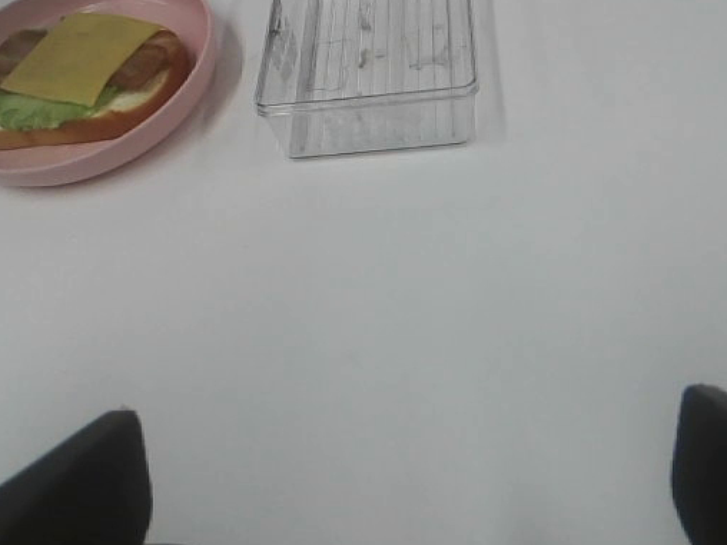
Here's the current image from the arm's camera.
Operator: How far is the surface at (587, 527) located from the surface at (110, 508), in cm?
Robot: Straight line: 24.7 cm.
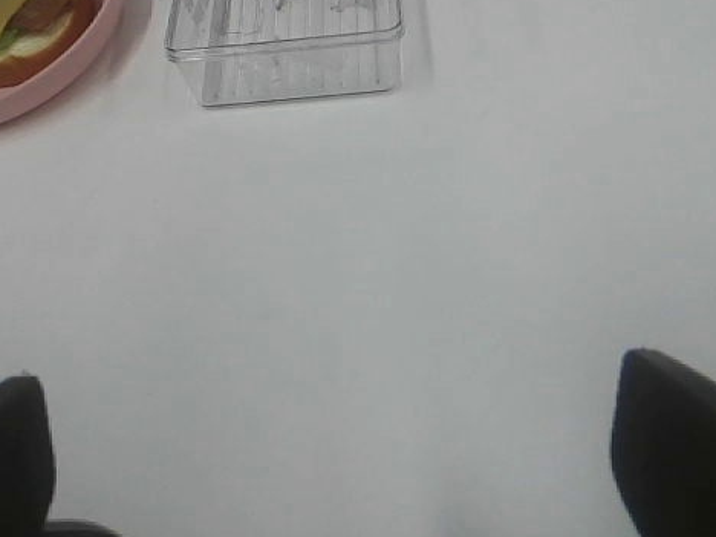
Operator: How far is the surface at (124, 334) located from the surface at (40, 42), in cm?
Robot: Straight line: 20.3 cm.
